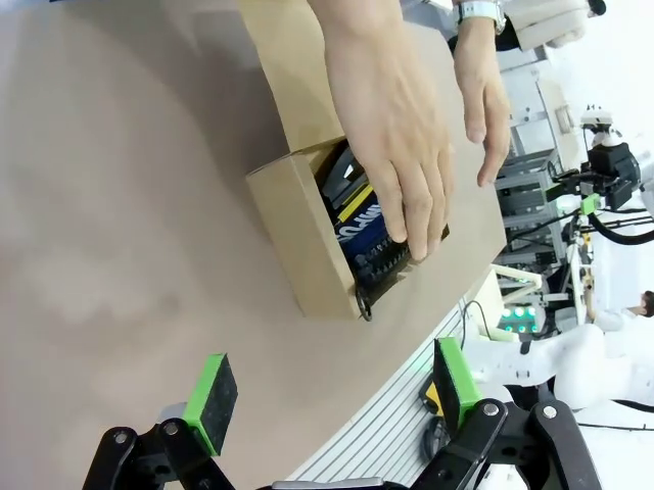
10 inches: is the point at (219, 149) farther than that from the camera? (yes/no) yes
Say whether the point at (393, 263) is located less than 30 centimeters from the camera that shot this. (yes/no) no
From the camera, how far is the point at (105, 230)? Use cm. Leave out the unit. 28.9
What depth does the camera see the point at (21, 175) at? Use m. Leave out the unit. 0.235
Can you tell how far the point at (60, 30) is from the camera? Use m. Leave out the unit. 0.251
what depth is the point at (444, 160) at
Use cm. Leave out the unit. 29.2
